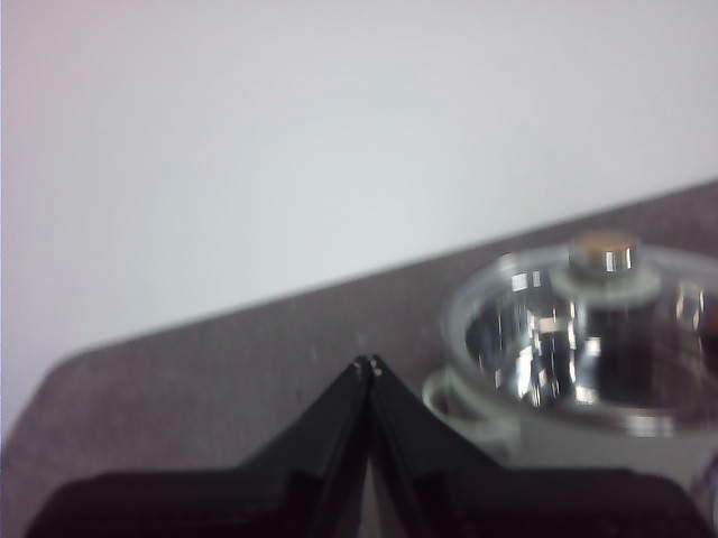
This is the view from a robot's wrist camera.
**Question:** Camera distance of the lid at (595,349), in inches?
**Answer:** About 17.3 inches.

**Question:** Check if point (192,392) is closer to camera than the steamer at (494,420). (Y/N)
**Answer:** N

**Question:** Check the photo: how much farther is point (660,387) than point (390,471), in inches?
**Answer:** Depth difference is 13.2 inches.

